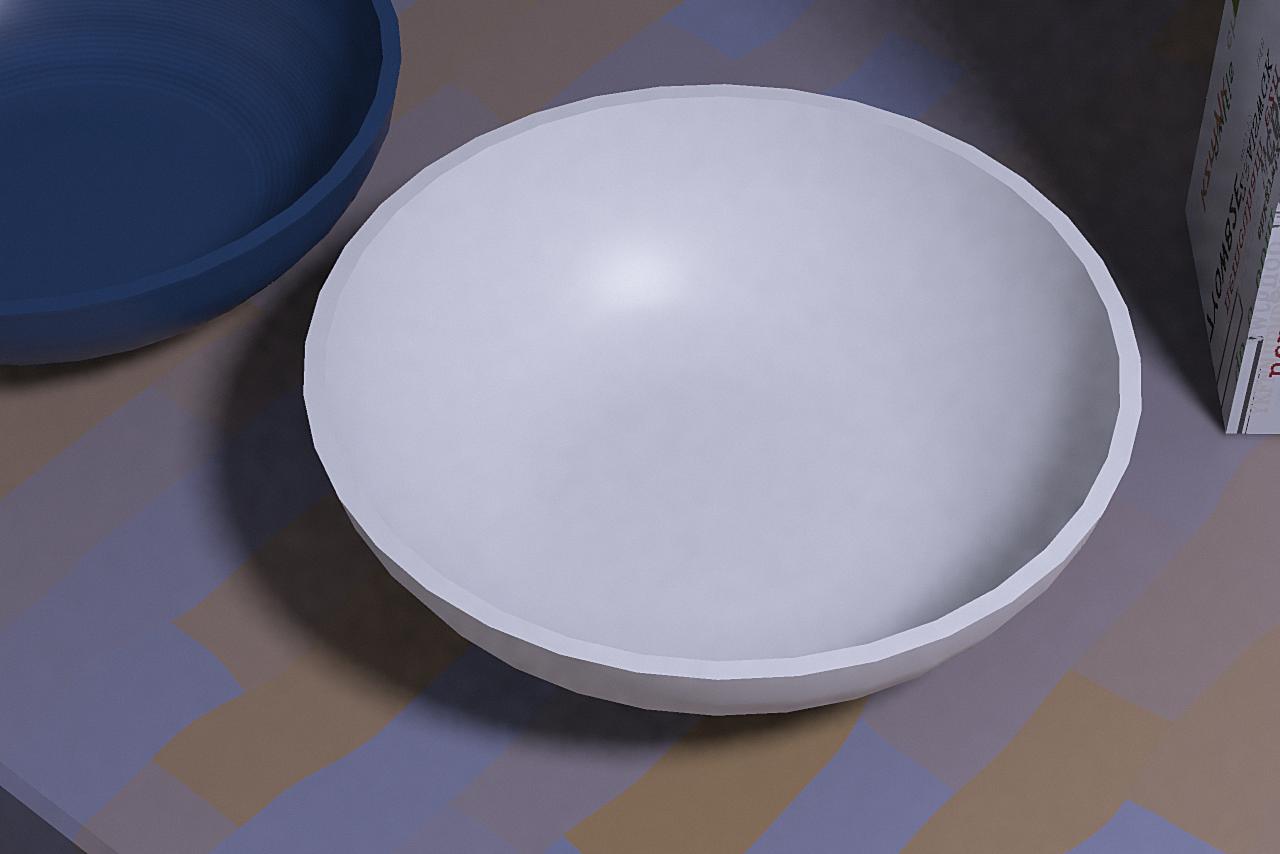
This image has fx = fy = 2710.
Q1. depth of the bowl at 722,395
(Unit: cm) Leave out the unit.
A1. 42.4

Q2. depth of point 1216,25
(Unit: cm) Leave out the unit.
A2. 49.5

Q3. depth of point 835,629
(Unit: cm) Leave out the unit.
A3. 39.2

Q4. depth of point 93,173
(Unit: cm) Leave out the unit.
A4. 46.1

